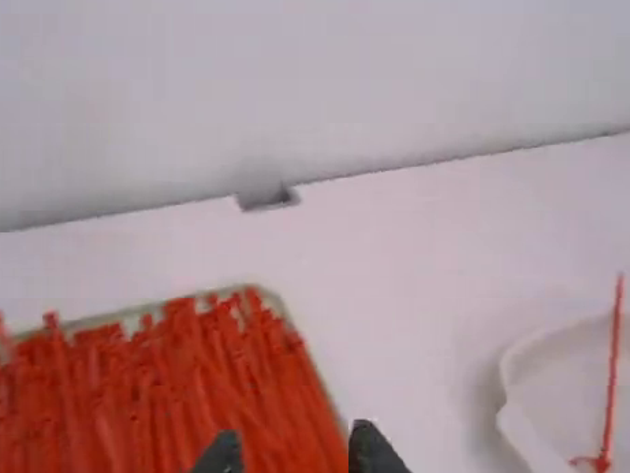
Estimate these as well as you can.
### In terms of distance to the camera, which is greater: the spot at pixel [560, 326] or the spot at pixel [580, 23]? Answer in a sentence.
Looking at the spot at pixel [560, 326] and the spot at pixel [580, 23], the one further back is the spot at pixel [580, 23].

### For this image, is the spot at pixel [444, 242] less than 97 centimeters away from the camera? True or false?
true

### how far the spot at pixel [560, 326] from the spot at pixel [7, 138]
Roughly is fine. Answer in a sentence.
distance from the spot at pixel [560, 326] to the spot at pixel [7, 138] is roughly 49 centimeters

### Give me the depth of the spot at pixel [496, 228]. Roughly is fine. Answer in a sentence.
Measured from the camera, the spot at pixel [496, 228] is 60 centimeters away.

### What is the depth value of the spot at pixel [7, 138]? Roughly is fine. Answer in a sentence.
In camera coordinates, the spot at pixel [7, 138] has a depth of 44 centimeters.

